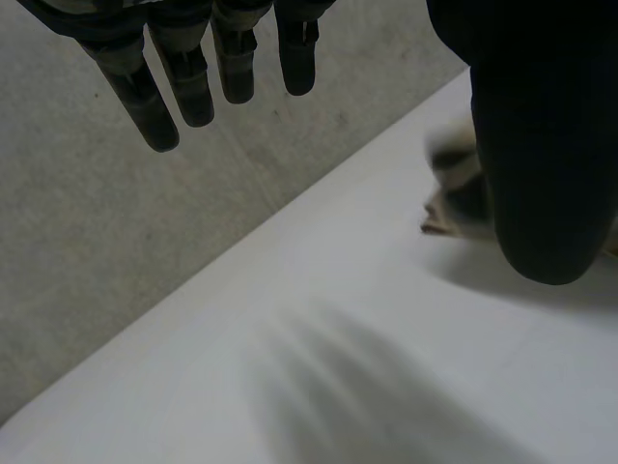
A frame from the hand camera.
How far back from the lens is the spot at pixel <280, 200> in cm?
71.7 cm

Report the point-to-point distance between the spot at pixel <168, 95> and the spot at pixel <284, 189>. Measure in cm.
25.3 cm

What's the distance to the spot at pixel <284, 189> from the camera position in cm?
71.9 cm

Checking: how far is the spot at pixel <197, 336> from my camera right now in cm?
50.7 cm

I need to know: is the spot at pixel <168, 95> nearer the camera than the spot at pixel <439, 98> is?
yes

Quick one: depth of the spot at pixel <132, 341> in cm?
58.1 cm

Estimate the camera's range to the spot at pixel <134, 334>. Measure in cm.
59.9 cm

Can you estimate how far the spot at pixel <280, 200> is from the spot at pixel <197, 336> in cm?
30.7 cm

